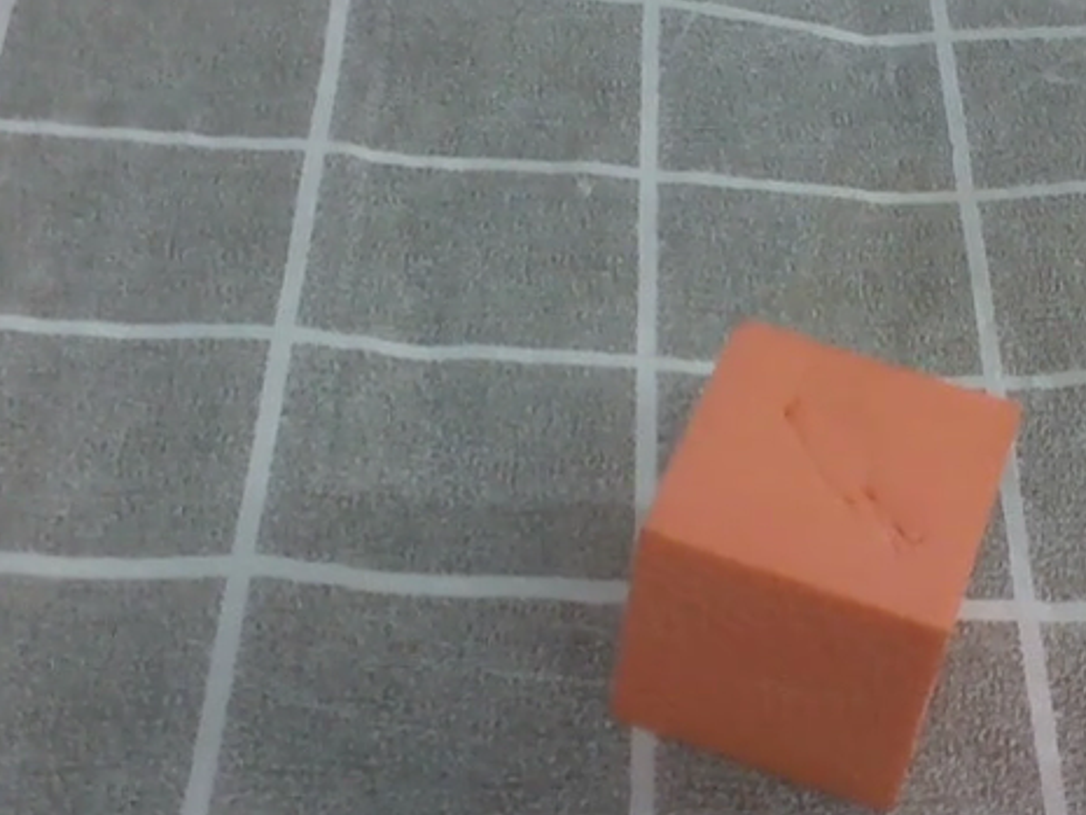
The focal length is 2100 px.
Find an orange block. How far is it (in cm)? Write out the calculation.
Position in the image: (832, 482)
Endpoints: (740, 760), (868, 360)
Apparent size = sqrt((868 - 740)^2 + (760 - 360)^2) = 420 px
Physical size: about 4.8 cm
Distance = focal length * physical size / apparent size = 2100 * 4.8 / 420 = 24.0 cm
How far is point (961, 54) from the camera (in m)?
0.343
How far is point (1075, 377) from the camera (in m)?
0.294
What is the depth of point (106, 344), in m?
0.275
